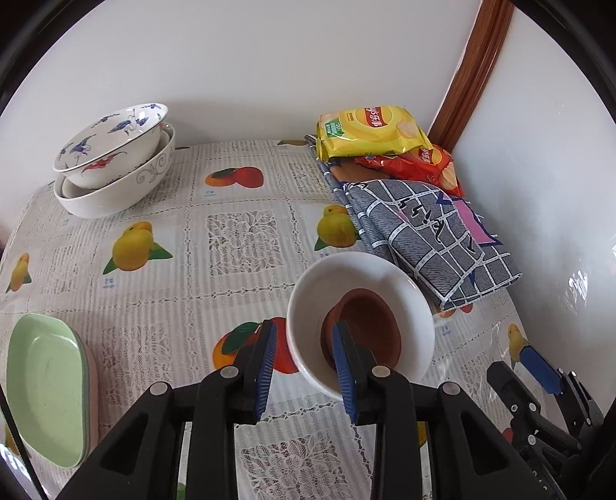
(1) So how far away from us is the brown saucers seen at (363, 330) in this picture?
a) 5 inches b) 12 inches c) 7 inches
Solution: c
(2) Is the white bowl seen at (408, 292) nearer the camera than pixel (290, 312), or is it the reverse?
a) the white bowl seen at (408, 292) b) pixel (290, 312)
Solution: b
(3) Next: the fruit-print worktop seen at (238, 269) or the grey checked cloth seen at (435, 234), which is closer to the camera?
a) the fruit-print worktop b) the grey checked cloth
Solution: a
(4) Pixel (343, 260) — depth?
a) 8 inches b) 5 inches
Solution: a
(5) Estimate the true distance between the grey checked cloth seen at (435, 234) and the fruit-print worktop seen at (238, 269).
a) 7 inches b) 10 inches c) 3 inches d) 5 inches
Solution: b
